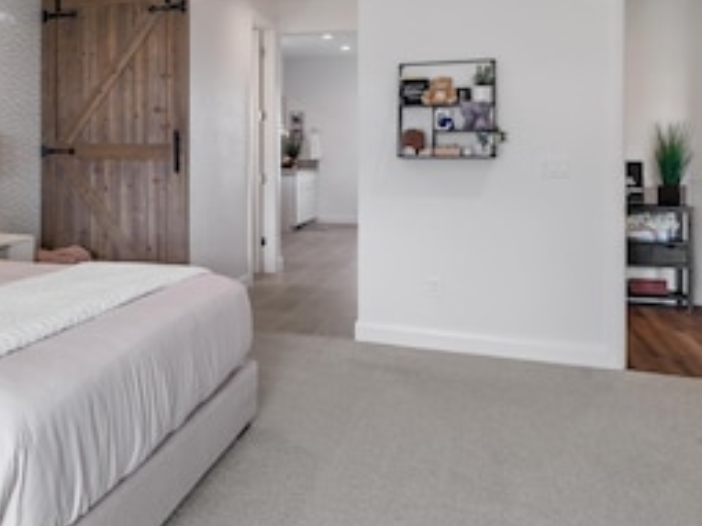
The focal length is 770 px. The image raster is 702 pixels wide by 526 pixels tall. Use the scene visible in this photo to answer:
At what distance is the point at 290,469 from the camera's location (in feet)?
10.1

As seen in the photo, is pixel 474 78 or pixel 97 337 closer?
pixel 97 337

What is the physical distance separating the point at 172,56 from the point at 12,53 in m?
1.13

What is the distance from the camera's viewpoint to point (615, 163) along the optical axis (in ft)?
15.6

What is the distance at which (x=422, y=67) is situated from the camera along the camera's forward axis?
15.9ft

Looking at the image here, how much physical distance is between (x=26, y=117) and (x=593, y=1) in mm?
3697

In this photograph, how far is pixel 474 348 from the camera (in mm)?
5022

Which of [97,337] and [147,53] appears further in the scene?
[147,53]

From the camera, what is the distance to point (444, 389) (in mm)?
4251

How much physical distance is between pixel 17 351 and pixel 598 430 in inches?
106

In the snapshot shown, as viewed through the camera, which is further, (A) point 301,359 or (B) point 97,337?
(A) point 301,359

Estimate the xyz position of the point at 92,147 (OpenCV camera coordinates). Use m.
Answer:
(-1.87, -0.83, 5.29)

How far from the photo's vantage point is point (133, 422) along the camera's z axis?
2.16 metres

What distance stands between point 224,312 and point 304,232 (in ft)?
25.5

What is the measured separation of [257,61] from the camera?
23.6 ft

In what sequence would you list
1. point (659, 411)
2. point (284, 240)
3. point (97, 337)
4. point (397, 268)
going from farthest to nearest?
point (284, 240) > point (397, 268) > point (659, 411) > point (97, 337)

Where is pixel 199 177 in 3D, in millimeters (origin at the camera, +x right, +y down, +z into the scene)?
(-1116, -626, 5544)

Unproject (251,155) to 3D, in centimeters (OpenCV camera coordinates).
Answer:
(-92, -99, 701)

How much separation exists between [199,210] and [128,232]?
552 mm

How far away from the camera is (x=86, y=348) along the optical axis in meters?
2.06

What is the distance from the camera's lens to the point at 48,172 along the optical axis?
17.7 ft

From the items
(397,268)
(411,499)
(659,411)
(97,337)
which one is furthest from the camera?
(397,268)

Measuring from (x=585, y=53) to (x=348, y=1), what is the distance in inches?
117
